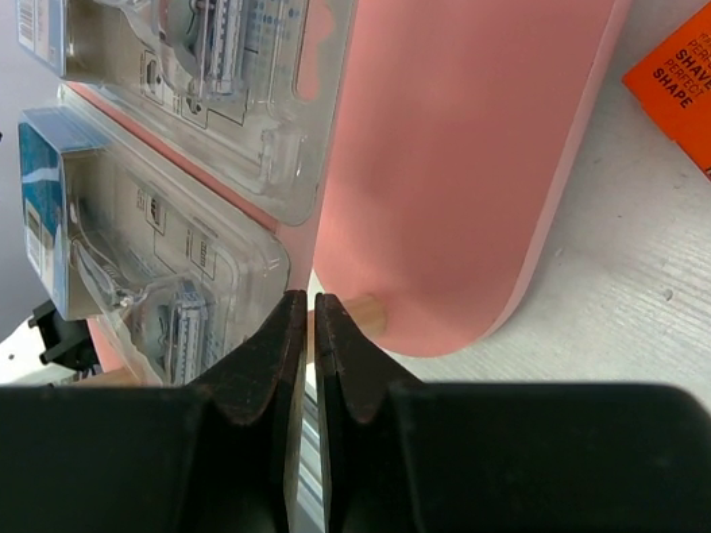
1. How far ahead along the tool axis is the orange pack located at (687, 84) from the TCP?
Around 95 millimetres.
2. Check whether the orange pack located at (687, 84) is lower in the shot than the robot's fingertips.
No.
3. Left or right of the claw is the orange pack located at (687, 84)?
Right.
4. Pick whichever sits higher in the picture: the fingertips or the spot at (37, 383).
The fingertips.
